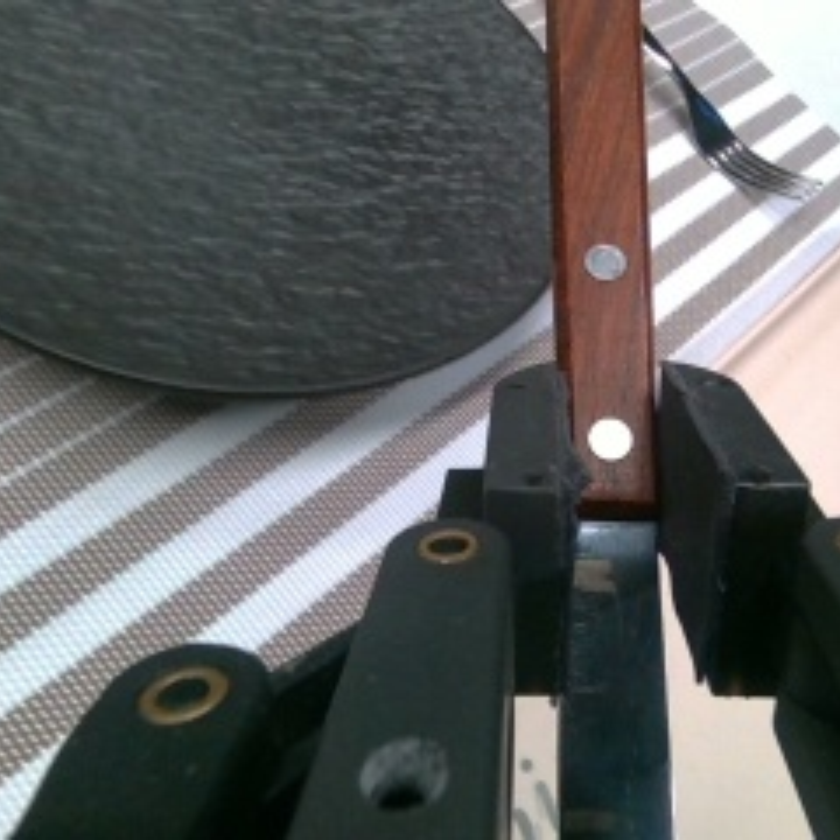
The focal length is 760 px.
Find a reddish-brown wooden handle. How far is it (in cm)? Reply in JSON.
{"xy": [596, 78], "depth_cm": 11.1}
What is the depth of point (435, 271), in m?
0.225
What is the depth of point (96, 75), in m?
0.222
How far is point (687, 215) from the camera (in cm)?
29.4
